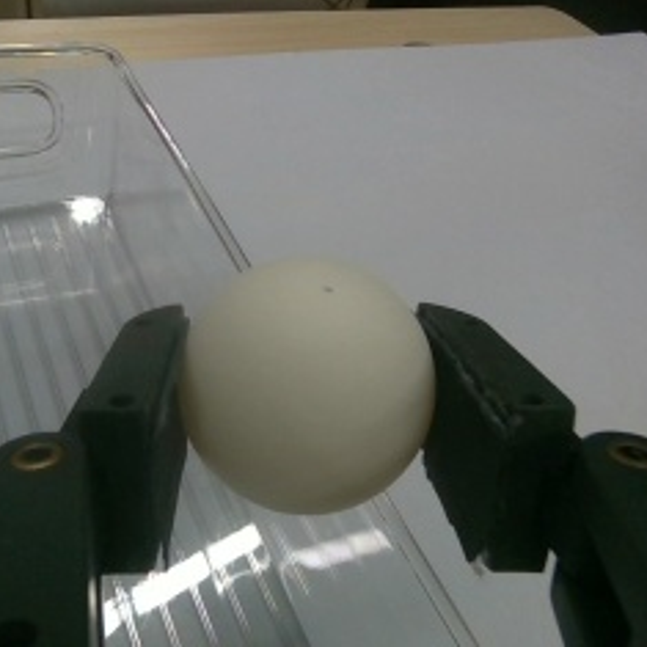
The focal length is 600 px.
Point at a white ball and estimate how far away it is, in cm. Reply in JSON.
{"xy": [309, 378], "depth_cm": 6.6}
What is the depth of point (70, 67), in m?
0.22
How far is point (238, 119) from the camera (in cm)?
33.8
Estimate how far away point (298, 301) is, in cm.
6.8
